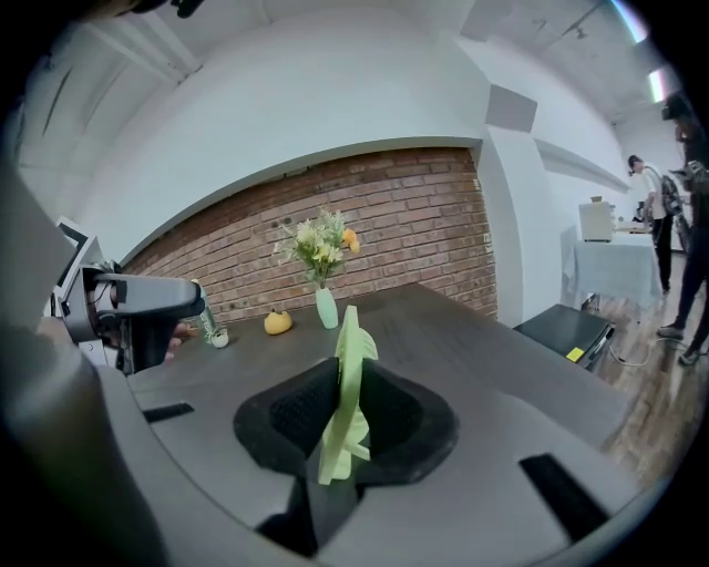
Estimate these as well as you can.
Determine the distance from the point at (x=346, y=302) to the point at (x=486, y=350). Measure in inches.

22.6

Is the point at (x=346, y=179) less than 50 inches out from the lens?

Yes

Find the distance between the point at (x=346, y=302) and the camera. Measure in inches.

29.3

